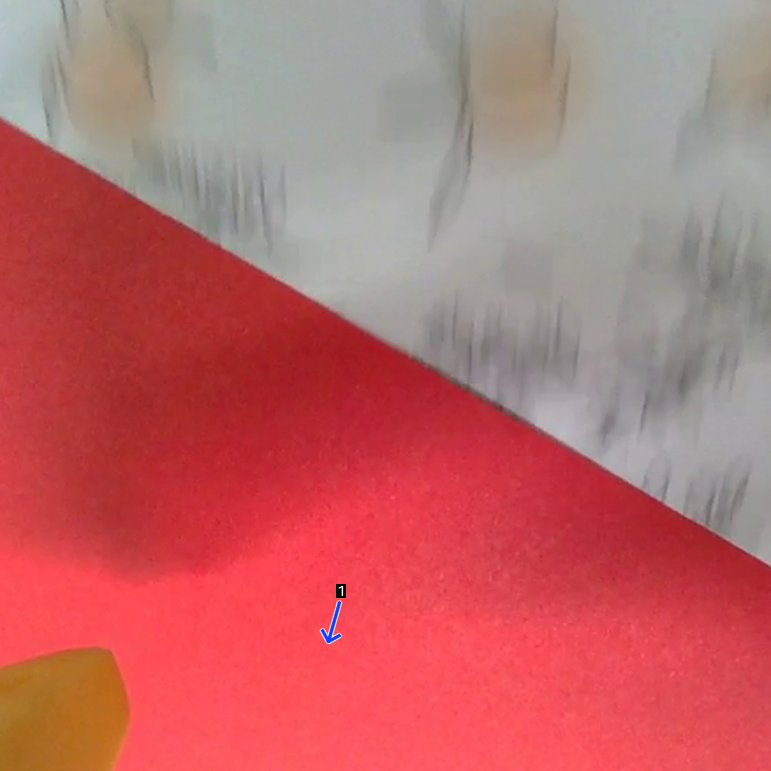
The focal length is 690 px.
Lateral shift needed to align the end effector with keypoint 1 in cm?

2.0 cm left

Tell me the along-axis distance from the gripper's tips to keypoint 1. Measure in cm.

0.7 cm

